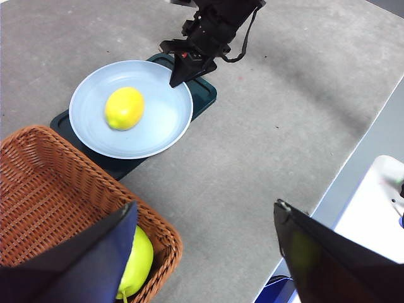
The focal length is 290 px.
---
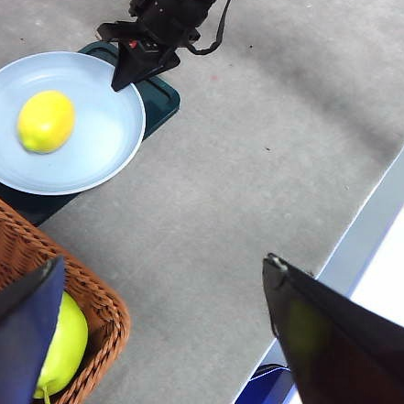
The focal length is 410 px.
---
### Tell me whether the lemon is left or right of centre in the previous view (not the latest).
left

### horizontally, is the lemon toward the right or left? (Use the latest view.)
left

